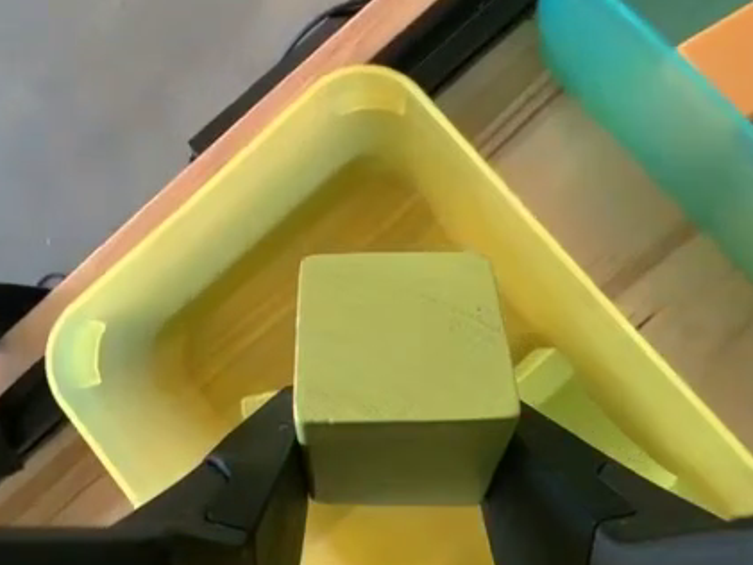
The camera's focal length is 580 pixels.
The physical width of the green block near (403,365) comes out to 3.2 centimetres.
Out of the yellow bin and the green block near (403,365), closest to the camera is the green block.
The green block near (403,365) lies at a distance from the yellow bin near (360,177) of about 13.2 centimetres.
